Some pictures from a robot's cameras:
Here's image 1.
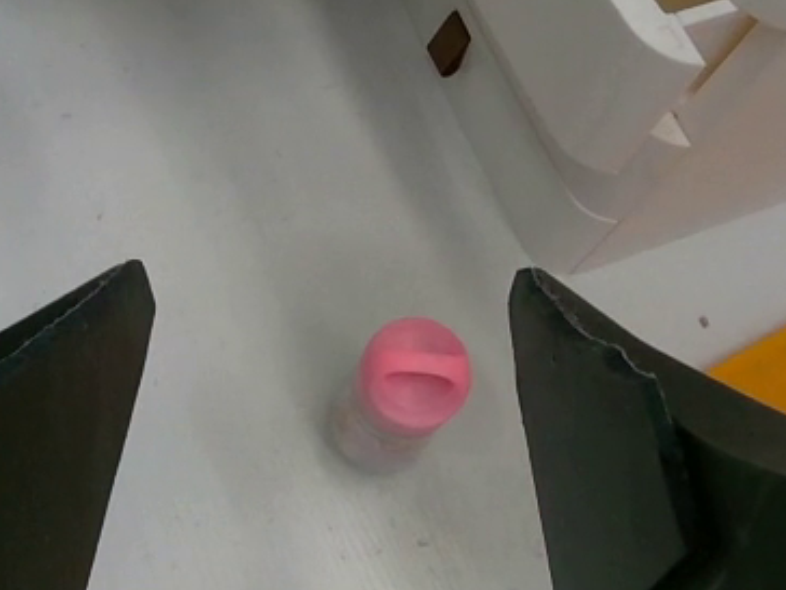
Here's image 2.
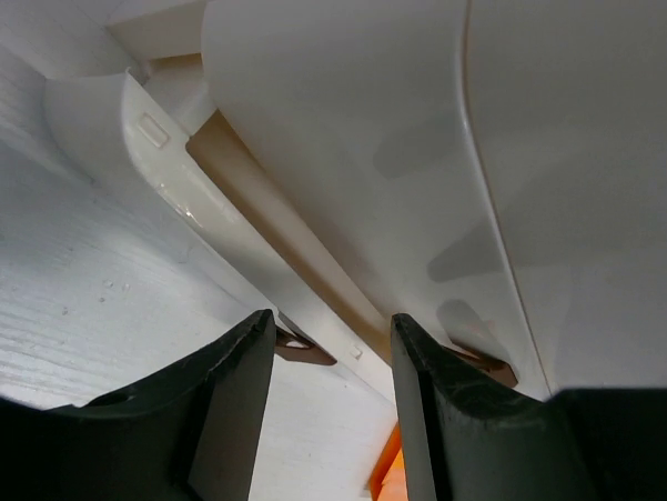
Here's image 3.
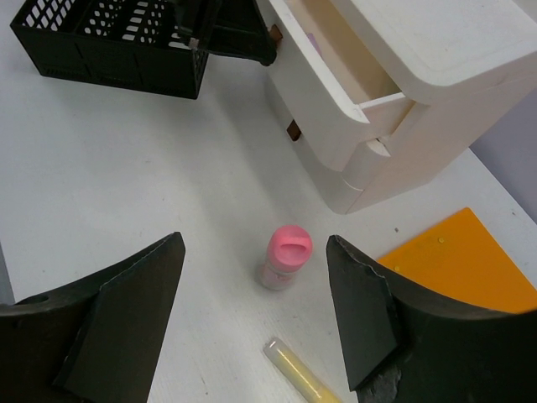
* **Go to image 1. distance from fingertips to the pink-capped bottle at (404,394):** 0.17 meters.
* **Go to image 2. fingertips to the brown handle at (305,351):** 0.05 meters.
